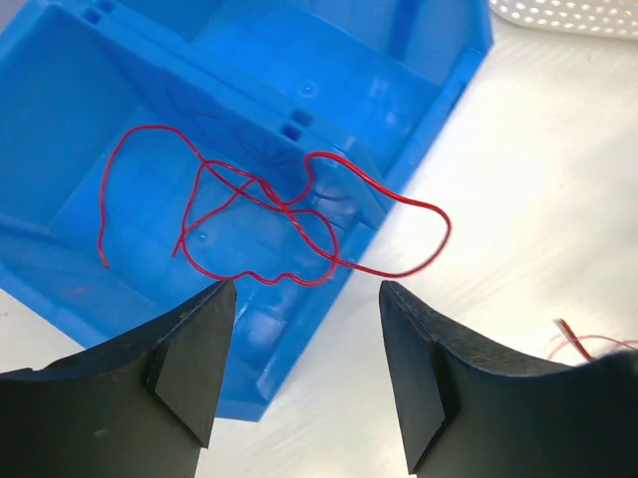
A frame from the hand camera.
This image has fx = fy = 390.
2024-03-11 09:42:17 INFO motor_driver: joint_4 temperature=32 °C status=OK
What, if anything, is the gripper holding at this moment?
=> The gripper's jaws are open and it is not holding anything.
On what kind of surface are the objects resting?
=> A plain white surface.
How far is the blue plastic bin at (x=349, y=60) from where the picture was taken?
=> I'd estimate 33.2cm.
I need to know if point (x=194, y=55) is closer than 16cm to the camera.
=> no
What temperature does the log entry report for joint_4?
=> The log entry reports a temperature of 32 °C for joint_4.
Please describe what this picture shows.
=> The picture shows a tangled length of thin red cable lying in and over the edge of a blue plastic container, with two dark gripper fingers in the foreground.
